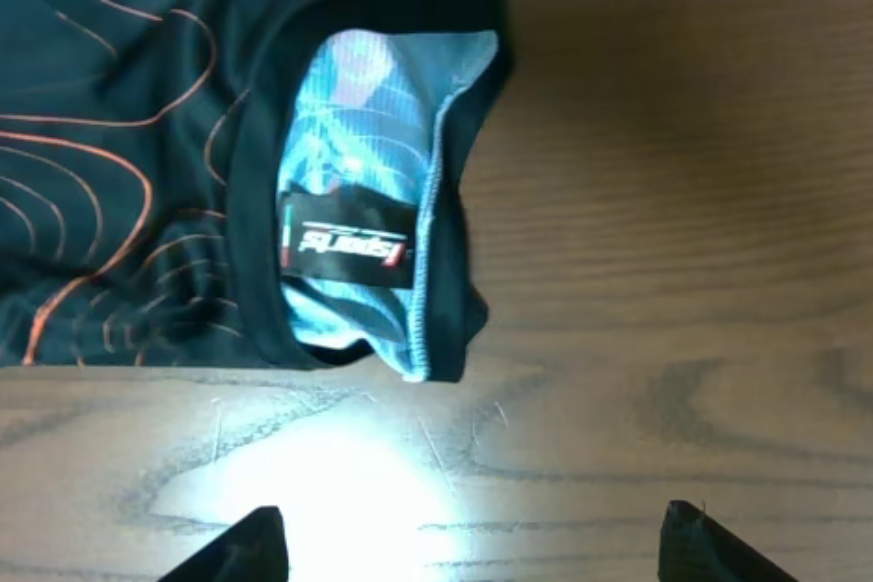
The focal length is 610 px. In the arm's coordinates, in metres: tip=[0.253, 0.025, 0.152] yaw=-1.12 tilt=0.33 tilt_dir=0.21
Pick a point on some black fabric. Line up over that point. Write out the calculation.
Black fabric: at (84, 114)
Where the gripper would land: (440, 378)
Offset right in the picture ≈ -0.134 m
Offset up in the picture ≈ 0.102 m
Picture right, in the arm's axes = (cos(yaw), sin(yaw)) = (cos(-1.12), sin(-1.12)) = (0.436, -0.900)
Picture up, in the arm's axes = (-sin(yaw), cos(yaw)) = (0.900, 0.436)
Move = offset right · picture right + offset up · picture up = -0.134 · (0.436, -0.900) + 0.102 · (0.900, 0.436) = (0.033, 0.165) m
Goal = tip + move = (0.253, 0.025) + (0.033, 0.165) = (0.286, 0.190) m
Distance to move = √(0.033² + 0.165²) = 0.168 m
Lined up already (within 0.02 m)? 0.168 ≥ 0.02, so no
